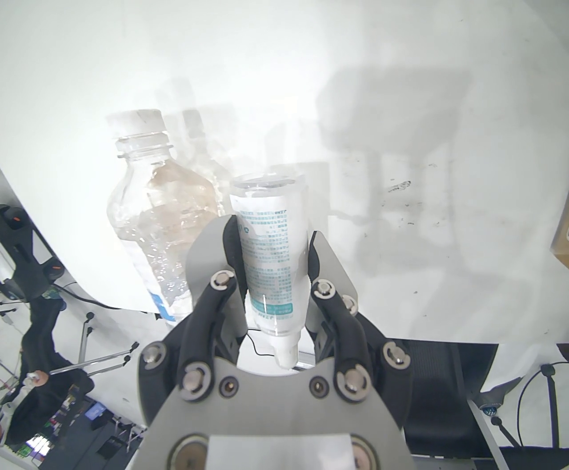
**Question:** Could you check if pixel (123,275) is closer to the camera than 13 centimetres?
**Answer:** No.

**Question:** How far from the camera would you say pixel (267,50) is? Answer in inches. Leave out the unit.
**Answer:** 4.4

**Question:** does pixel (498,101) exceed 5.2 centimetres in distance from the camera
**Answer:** Yes.

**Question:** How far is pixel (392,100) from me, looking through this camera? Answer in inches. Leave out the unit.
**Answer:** 4.3

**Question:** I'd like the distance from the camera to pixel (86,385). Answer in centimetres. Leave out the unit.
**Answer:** 155.8

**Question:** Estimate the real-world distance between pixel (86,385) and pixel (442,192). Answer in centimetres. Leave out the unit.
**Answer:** 247.9

